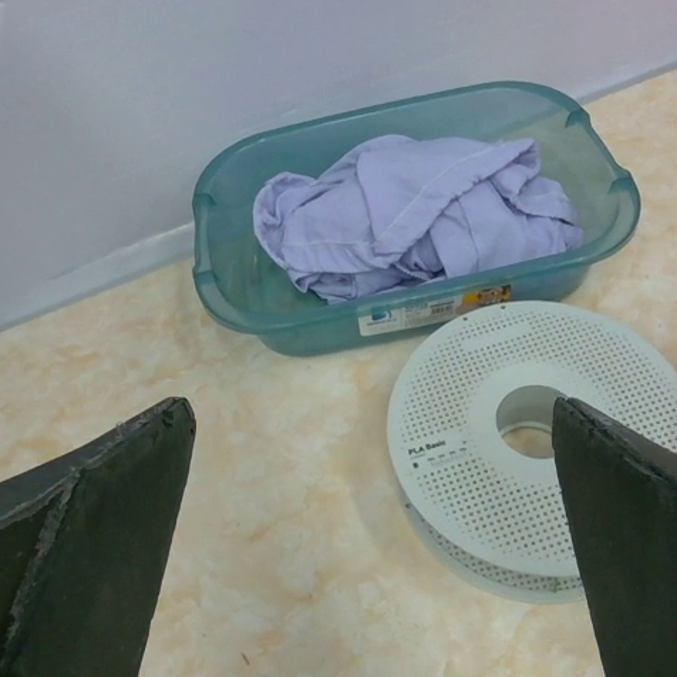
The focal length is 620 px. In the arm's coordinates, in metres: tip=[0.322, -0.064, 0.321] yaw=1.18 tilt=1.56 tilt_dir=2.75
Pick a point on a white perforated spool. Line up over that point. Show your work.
White perforated spool: at (522, 350)
Going straight down, the gripper lands at: (455, 674)
Gap right in the image ≈ 0.068 m
Gap up in the image ≈ 0.189 m
Image right, in the arm's axes = (cos(yaw), sin(yaw)) = (cos(1.18), sin(1.18)) = (0.381, 0.925)
Image up, in the arm's axes = (-sin(yaw), cos(yaw)) = (-0.925, 0.381)
Move = gap right × image right + gap up × image up = 0.068 × (0.381, 0.925) + 0.189 × (-0.925, 0.381) = (-0.149, 0.135) m
New position = tip + move = (0.322, -0.064) + (-0.149, 0.135) = (0.173, 0.071) m
Length of the move = √((-0.149)² + 0.135²) = 0.201 m
Already lined up (within 0.02 m)? 0.201 ≥ 0.02, so no
